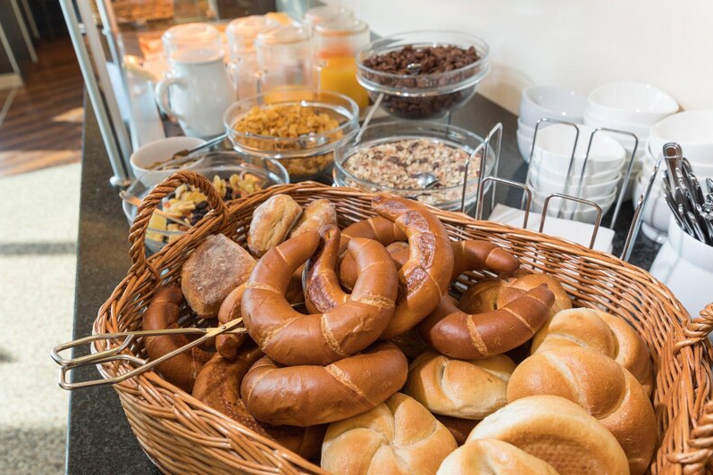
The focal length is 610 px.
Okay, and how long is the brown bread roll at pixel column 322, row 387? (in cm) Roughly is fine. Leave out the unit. 10
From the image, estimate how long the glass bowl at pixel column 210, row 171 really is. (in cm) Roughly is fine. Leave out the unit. 19
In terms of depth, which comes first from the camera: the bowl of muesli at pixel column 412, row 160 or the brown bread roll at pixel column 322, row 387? brown bread roll
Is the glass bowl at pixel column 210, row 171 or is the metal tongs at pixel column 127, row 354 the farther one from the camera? glass bowl
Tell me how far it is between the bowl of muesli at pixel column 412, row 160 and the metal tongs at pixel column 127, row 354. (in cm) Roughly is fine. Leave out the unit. 42
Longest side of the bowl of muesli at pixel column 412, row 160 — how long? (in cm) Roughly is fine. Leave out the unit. 18
